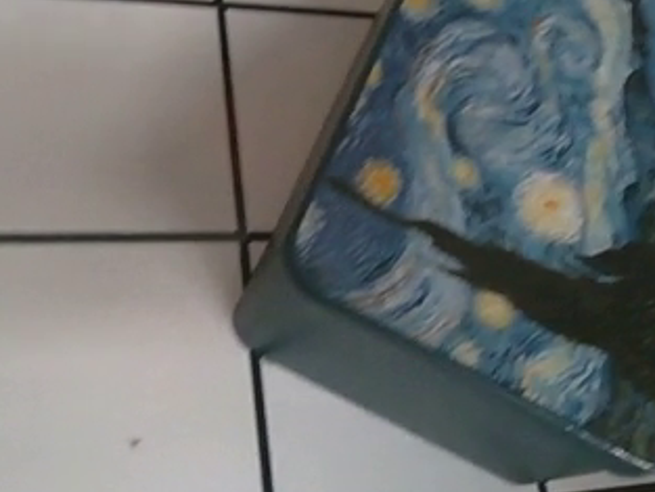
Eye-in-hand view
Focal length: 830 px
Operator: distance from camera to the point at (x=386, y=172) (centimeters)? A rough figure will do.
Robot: 24
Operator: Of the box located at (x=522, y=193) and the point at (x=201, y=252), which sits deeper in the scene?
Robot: point at (x=201, y=252)
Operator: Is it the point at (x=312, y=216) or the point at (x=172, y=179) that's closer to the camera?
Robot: point at (x=312, y=216)
